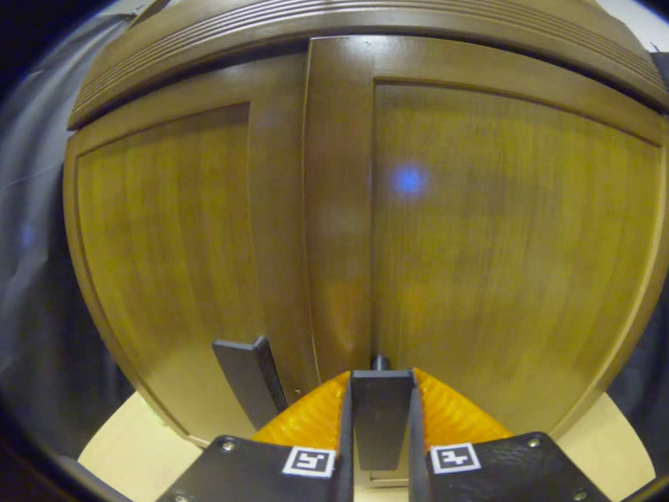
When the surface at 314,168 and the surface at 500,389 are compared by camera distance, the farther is the surface at 500,389.
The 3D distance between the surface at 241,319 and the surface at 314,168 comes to 11.2 centimetres.
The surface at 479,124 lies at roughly 10.4 centimetres from the camera.
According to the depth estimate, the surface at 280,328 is 15.0 centimetres from the camera.
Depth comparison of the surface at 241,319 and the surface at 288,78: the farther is the surface at 241,319.
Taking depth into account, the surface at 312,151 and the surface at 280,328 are 10.6 centimetres apart.
